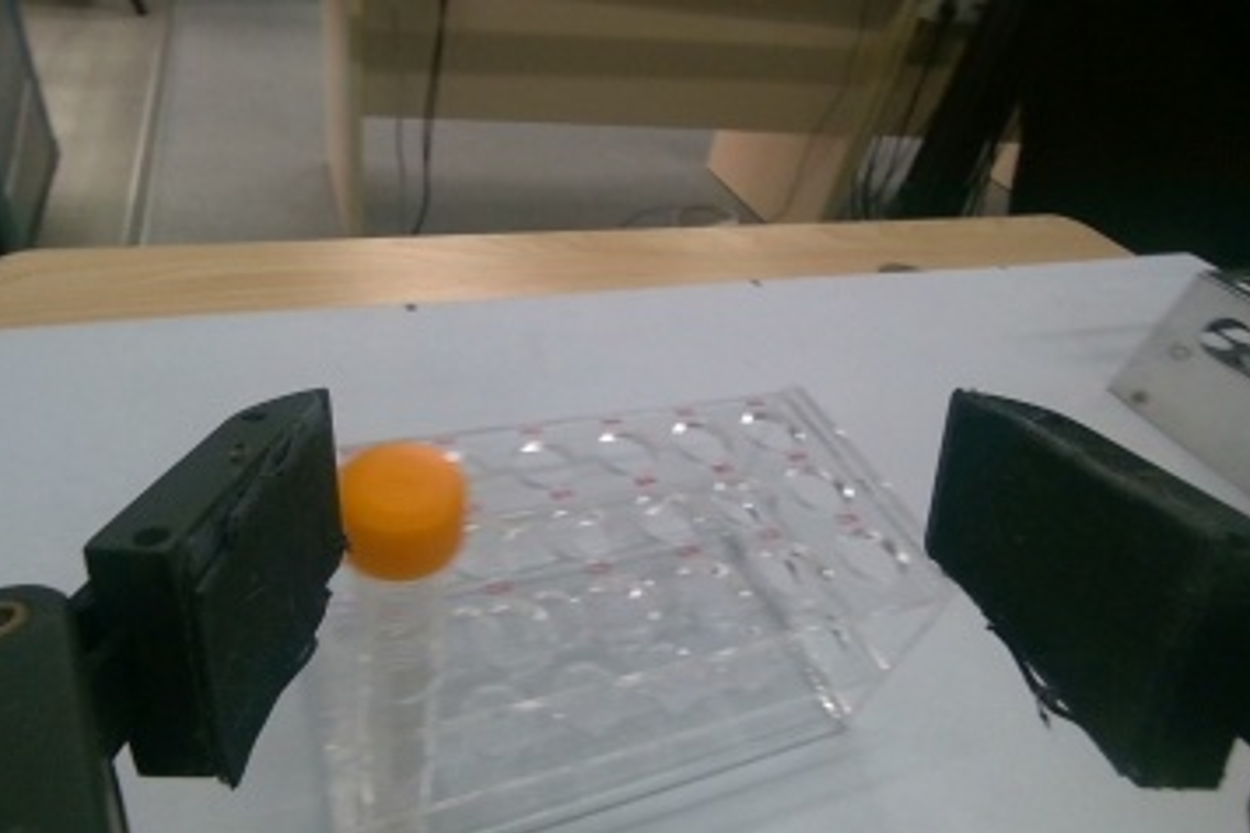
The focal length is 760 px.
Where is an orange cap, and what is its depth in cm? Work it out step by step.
Position in the image: (400, 477)
Edge pixels: (402, 446), (402, 579)
Apparent size = 579 - 446 = 133 px
True size ≈ 2.1 cm
Depth = focal length · true size / apparent size = 760 · 2.1 / 133 = 12.0 cm
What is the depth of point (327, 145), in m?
2.09
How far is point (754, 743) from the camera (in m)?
0.22
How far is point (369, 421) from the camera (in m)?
0.30
